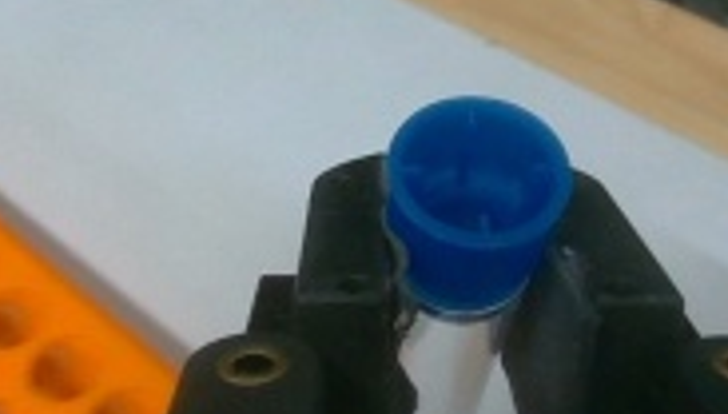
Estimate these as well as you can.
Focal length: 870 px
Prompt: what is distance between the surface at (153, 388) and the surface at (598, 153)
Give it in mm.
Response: 190

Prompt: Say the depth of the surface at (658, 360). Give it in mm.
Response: 75

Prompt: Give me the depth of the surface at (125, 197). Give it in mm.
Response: 311

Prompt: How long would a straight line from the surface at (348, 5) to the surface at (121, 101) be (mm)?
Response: 107

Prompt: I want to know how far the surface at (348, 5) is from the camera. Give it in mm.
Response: 377

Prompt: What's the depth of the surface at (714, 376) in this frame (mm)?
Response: 69

